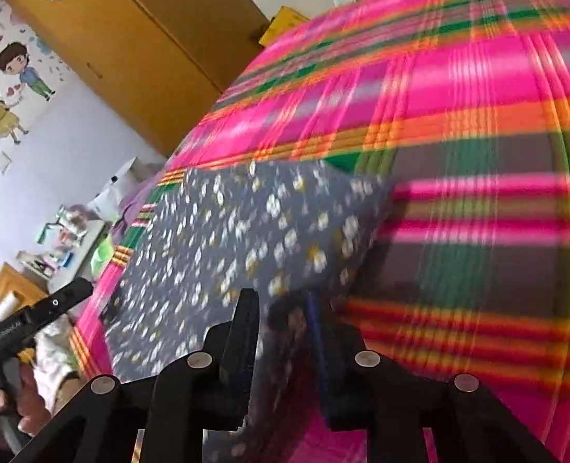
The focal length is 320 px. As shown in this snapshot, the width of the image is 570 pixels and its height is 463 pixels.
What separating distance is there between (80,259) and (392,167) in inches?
50.76

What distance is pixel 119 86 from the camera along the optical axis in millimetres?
1195

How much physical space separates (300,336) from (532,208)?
5.06 inches

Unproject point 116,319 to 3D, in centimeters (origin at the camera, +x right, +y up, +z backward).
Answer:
(-15.6, -8.4, -26.1)

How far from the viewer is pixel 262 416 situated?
125 millimetres

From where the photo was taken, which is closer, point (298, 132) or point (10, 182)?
point (298, 132)

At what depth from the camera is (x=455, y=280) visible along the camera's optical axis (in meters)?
0.134

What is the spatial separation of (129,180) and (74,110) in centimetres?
59.0

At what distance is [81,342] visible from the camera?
1.172 feet

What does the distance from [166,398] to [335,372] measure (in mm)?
43

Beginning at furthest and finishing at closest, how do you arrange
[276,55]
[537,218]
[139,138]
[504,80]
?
[139,138] → [276,55] → [504,80] → [537,218]

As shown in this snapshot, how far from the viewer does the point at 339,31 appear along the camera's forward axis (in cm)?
42.2

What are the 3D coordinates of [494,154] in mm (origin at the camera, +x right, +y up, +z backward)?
(120, 42, -152)

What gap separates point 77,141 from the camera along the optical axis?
146.0 centimetres

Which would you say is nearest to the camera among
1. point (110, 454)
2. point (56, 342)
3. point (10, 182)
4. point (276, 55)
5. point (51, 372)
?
point (110, 454)

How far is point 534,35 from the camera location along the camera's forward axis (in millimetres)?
171

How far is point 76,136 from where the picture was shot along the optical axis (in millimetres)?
1452

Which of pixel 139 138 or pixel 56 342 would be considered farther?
pixel 139 138

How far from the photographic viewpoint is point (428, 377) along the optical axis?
0.384 feet

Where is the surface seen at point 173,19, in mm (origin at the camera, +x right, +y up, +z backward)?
(-441, 823, -1002)

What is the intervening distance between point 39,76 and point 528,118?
2.039 metres

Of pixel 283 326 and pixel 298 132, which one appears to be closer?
pixel 283 326

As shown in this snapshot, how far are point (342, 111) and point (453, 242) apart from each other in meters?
0.177
